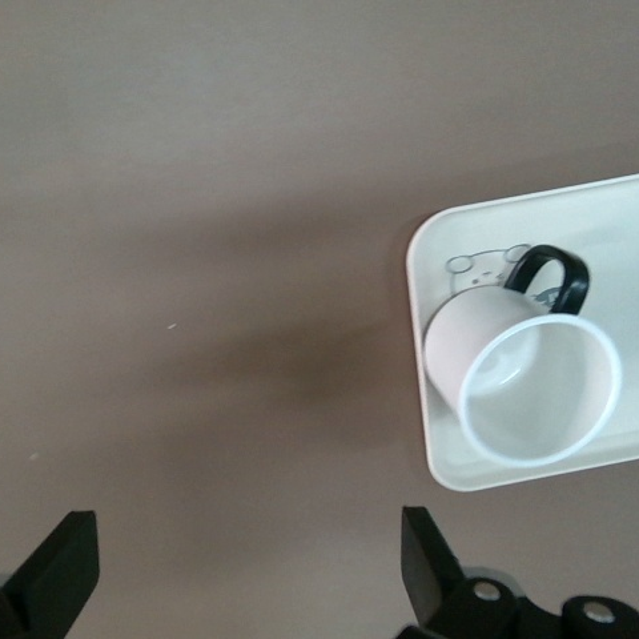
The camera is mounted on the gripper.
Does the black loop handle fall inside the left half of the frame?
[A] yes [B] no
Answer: B
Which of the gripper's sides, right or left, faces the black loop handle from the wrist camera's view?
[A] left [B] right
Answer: B
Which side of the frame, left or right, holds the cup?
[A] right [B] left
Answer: A
